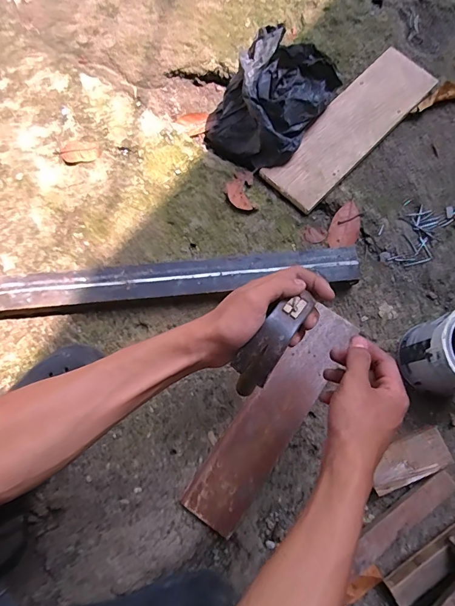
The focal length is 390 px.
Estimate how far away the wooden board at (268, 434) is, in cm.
57.6
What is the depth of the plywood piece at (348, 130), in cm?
69.0
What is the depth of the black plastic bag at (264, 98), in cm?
67.6
